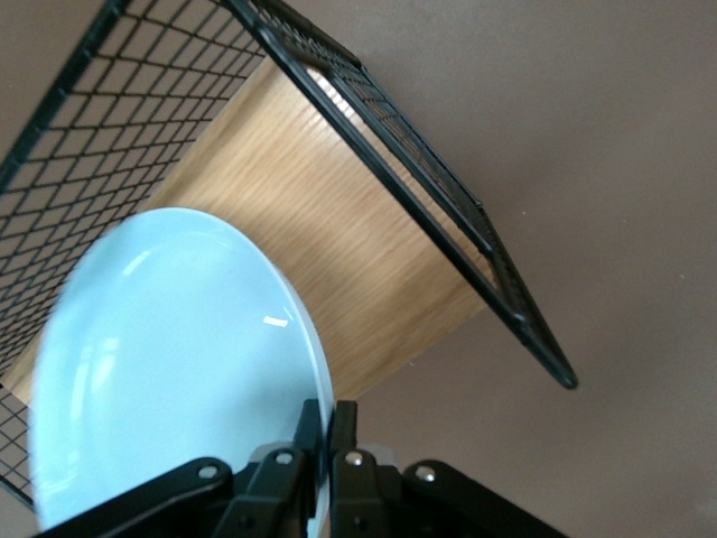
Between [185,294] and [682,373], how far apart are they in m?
0.409

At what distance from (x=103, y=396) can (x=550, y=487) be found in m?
0.416

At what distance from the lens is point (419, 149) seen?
0.278 metres

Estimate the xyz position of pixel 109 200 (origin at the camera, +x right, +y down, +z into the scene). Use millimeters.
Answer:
(-147, -41, 251)

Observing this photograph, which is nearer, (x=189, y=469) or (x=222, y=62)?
(x=189, y=469)

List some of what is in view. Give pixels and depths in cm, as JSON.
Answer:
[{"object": "pale blue plate", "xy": [168, 360], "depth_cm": 20.7}]

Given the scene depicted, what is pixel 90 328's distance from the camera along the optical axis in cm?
22.0

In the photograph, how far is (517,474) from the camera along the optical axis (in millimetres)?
434

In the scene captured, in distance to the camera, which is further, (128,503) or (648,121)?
(648,121)

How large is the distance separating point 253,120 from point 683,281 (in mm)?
354

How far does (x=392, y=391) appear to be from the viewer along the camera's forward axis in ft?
1.387

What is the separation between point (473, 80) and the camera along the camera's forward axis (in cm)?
32.1

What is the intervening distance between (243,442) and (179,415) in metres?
0.041

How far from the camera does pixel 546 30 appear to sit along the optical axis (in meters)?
0.304

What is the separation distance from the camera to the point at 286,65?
103 millimetres

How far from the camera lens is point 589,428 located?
1.327 ft

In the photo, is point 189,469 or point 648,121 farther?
point 648,121

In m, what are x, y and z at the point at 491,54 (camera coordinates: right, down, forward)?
(0.095, -0.158, 0.314)
